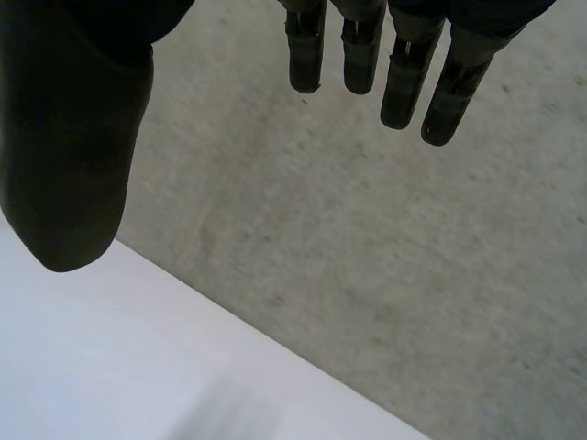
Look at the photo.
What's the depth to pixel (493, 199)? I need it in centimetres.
60.7 cm from the camera.
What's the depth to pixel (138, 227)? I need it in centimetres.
74.9 cm from the camera.
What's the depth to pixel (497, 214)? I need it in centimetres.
60.8 cm from the camera.
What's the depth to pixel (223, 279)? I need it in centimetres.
72.1 cm from the camera.
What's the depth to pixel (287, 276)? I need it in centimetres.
69.4 cm from the camera.
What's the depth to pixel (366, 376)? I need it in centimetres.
67.9 cm from the camera.
